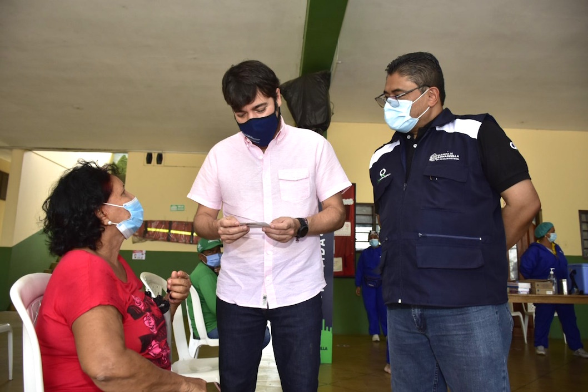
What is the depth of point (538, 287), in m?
5.01
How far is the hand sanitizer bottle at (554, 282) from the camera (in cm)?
554.3
